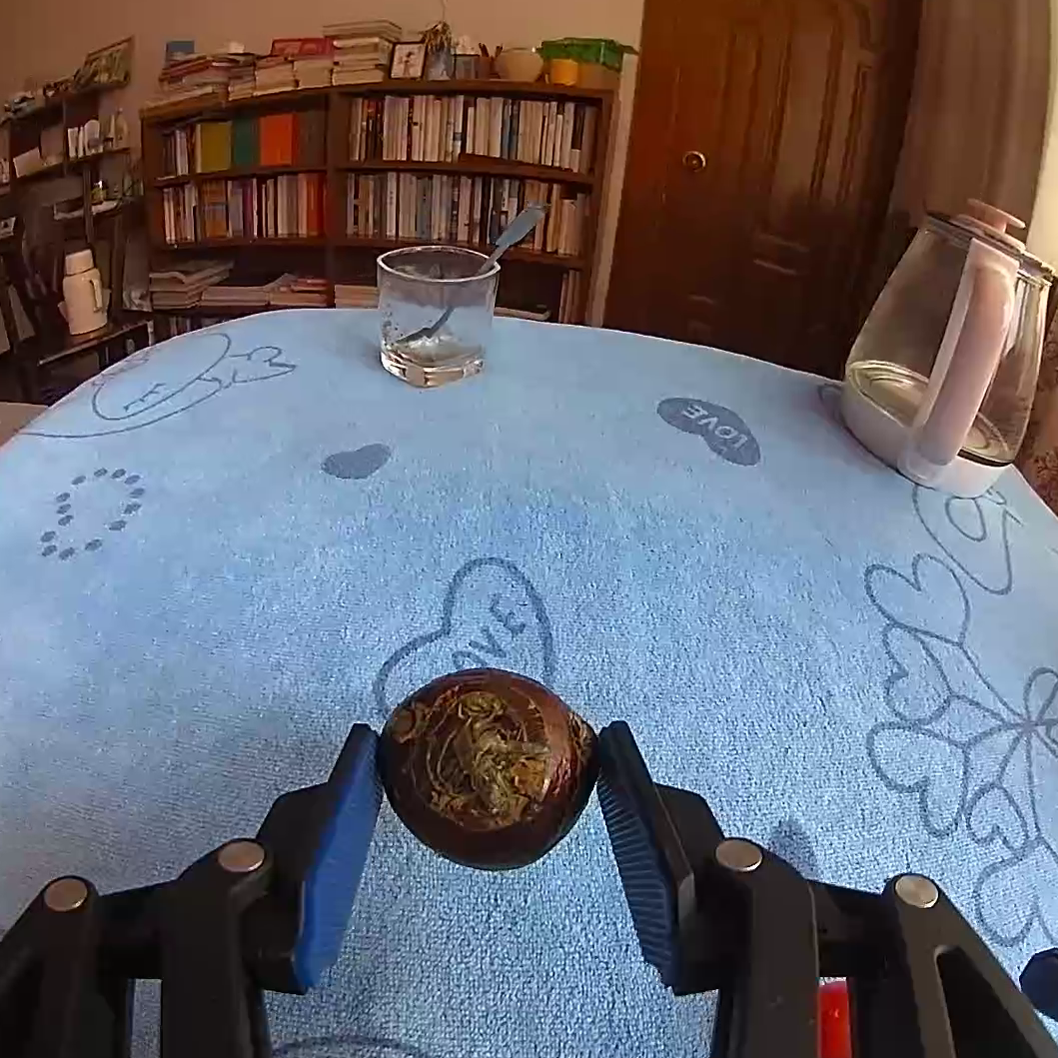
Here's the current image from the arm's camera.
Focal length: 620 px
Question: Tell me the distance between the dark brown round fruit near [489, 767] and the round table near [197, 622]. Use millimeters. Roughly is fine. Reply in plain English.
Answer: The 3D distance between the dark brown round fruit and the round table comes to 144 millimetres.

Question: the dark brown round fruit, width
Use millimeters. Roughly is fine. Reply in plain English.
Answer: The real-world width of the dark brown round fruit is close to 41 millimetres.

Question: How much distance separates the camera from the spoon, in millimeters? Roughly is fine. Reply in plain English.
Answer: From where the picture was taken, the spoon is about 299 millimetres away.

Question: Who's farther from the camera here, the white handle or the round table? Reply in plain English.
Answer: As for the white handle and the round table, the farther away is the white handle.

